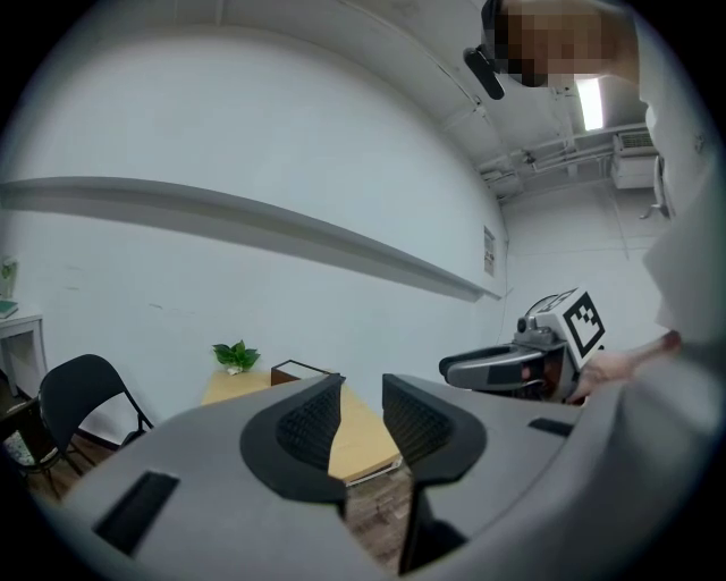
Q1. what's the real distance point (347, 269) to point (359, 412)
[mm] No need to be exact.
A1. 733 millimetres

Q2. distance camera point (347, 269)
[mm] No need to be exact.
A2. 997 millimetres

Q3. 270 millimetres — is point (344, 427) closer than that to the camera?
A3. no

